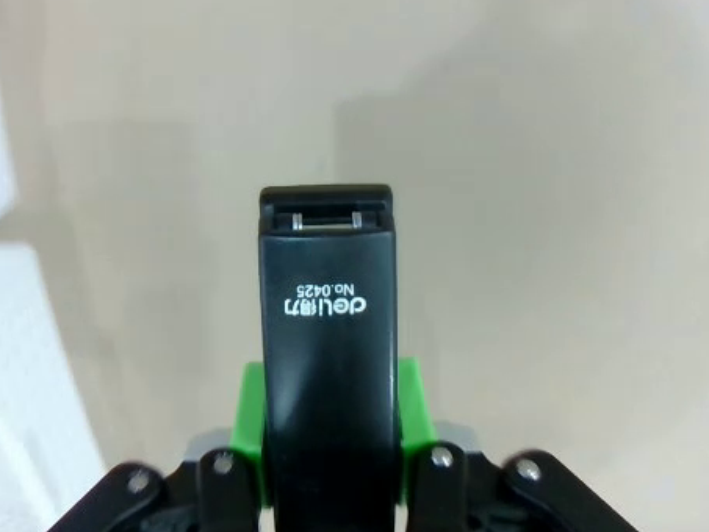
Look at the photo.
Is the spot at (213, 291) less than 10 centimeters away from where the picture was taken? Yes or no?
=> No
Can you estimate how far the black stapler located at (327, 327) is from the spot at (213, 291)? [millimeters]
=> 139
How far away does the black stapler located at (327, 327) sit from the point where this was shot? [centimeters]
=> 11.0
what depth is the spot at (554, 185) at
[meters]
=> 0.212
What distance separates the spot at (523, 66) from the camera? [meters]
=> 0.191
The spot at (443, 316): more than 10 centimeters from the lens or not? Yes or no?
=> Yes
